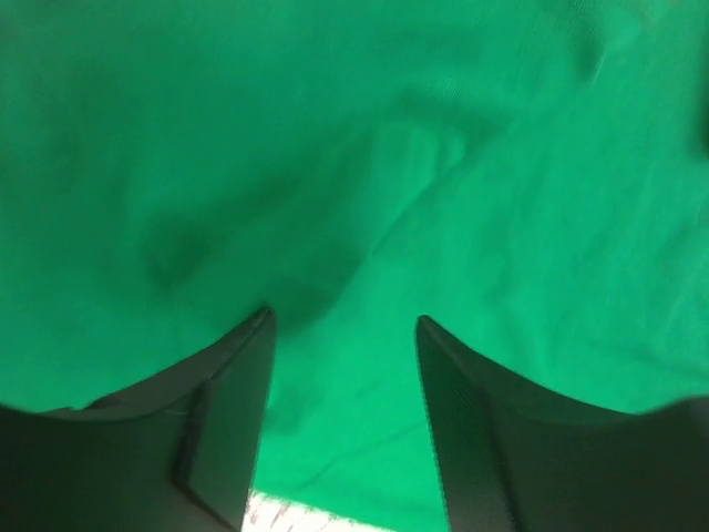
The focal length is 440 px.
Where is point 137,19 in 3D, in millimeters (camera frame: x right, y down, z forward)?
(-55, -66, 114)

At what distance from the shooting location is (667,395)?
294 mm

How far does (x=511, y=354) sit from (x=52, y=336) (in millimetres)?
206

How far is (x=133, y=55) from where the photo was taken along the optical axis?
11.8 centimetres

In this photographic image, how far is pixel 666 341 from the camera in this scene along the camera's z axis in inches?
10.23

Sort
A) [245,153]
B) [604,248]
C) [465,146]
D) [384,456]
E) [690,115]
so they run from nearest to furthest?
[245,153] → [465,146] → [690,115] → [604,248] → [384,456]

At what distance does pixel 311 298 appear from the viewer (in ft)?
0.575

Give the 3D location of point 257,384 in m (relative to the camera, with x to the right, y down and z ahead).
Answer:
(-0.025, 0.032, 0.121)

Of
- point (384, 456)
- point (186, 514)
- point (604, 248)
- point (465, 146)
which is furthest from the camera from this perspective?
point (384, 456)

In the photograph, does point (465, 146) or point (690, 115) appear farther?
point (690, 115)

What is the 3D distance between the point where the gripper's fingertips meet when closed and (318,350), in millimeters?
46

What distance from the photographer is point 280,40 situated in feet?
0.410

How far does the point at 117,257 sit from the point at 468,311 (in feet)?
0.485

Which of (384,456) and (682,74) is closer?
(682,74)

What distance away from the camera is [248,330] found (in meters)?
0.121

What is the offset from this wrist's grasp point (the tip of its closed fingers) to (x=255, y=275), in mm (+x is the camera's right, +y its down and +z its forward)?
(-33, -16, 14)

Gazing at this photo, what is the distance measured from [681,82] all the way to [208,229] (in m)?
0.192

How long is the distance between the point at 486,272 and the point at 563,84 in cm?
8.0

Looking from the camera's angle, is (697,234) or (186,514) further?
(697,234)

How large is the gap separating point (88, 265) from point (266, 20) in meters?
0.096

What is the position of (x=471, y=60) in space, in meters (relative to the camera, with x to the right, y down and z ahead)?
(0.042, -0.070, 0.143)

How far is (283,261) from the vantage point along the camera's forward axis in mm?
163

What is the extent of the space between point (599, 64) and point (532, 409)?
14.6 centimetres

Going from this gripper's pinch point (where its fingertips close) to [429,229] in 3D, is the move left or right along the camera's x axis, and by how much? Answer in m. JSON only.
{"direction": "right", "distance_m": 0.035}

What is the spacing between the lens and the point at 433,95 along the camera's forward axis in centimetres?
14.6

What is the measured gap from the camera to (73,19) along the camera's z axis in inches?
4.34

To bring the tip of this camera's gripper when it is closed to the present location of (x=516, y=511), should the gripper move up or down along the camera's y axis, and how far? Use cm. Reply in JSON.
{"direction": "down", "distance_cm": 1.8}
